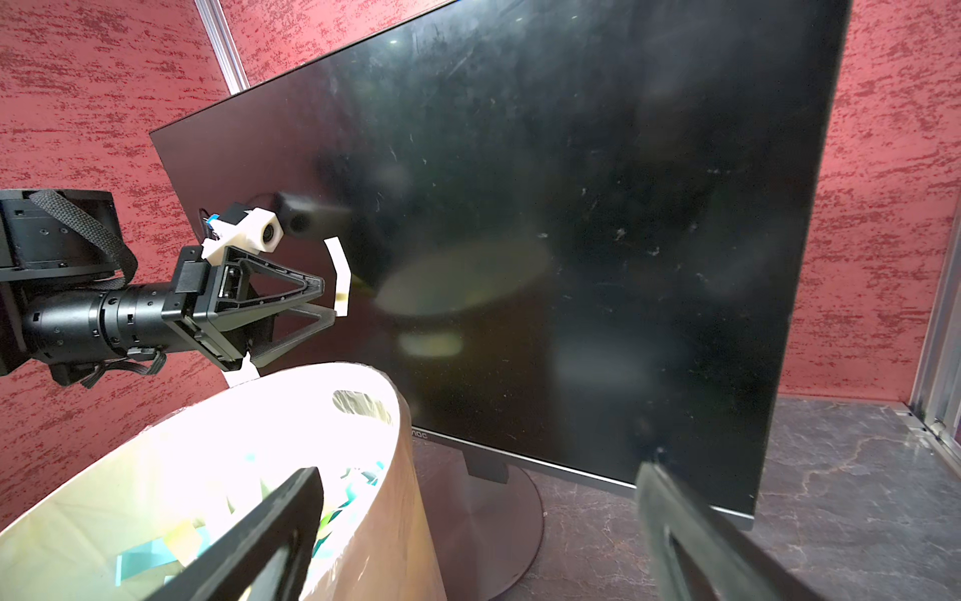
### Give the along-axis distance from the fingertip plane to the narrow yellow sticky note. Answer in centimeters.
approximately 25.3 cm

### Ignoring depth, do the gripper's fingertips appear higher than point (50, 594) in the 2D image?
yes

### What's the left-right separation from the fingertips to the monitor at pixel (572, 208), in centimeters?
right 6.3 cm

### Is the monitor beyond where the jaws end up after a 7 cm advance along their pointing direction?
yes

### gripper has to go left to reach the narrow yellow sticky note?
yes

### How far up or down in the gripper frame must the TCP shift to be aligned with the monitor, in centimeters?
up 3.6 cm

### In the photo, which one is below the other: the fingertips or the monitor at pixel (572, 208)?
the fingertips

